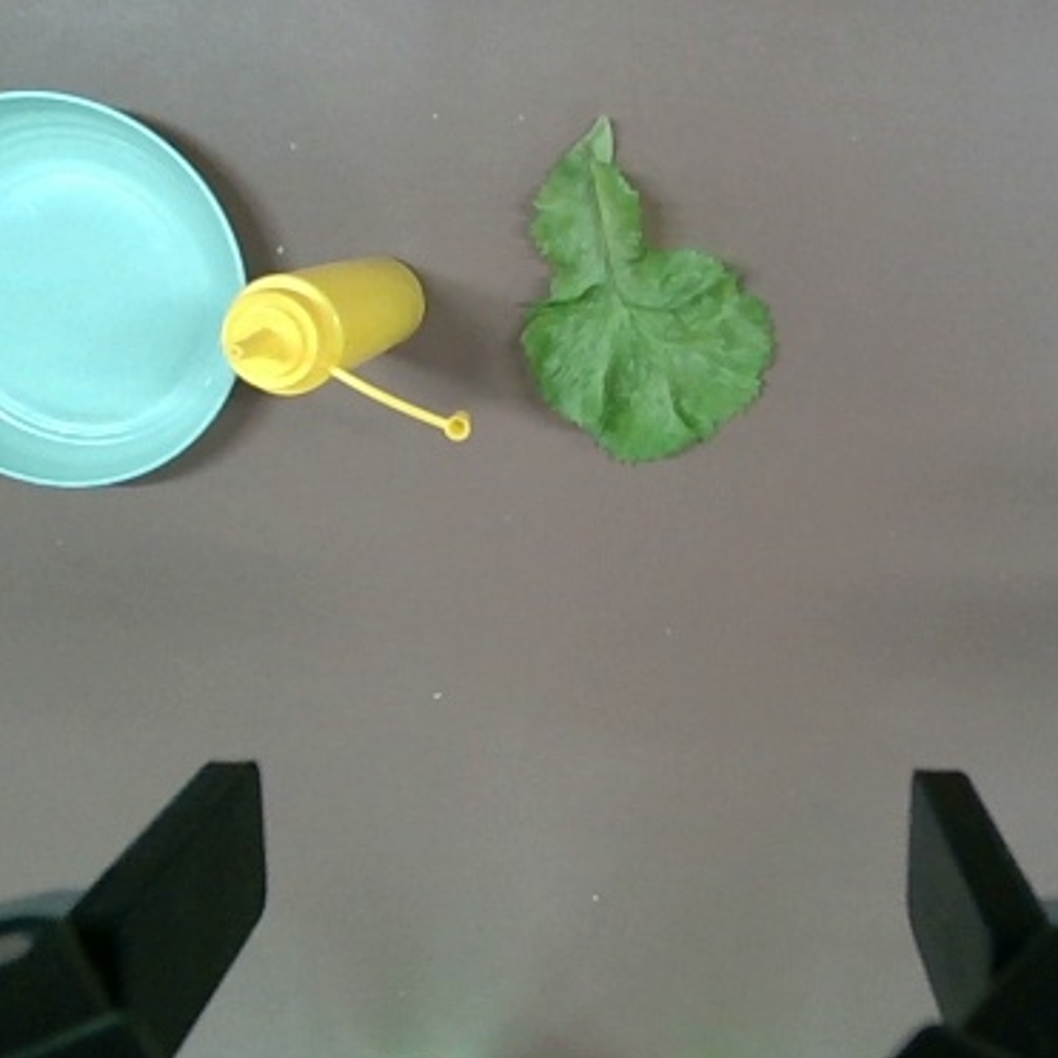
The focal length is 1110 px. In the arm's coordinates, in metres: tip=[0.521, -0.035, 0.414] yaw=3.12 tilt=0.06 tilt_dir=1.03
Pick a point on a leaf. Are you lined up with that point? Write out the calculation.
Leaf: at (651, 346)
Spot straight below the gripper: (663, 375)
Error right in the image ≈ -0.006 m
Error up in the image ≈ 0.015 m
Image right, in the arm's axes = (cos(yaw), sin(yaw)) = (cos(3.12), sin(3.12)) = (-1.000, 0.022)
Image up, in the arm's axes = (-sin(yaw), cos(yaw)) = (-0.022, -1.000)
Move = error right × image right + error up × image up = -0.006 × (-1.000, 0.022) + 0.015 × (-0.022, -1.000) = (0.006, -0.015) m
New position = tip + move = (0.521, -0.035) + (0.006, -0.015) = (0.527, -0.050) m
Distance to move = √(0.006² + (-0.015)²) = 0.016 m
Lined up (within 0.02 m)? 0.016 < 0.02, so yes
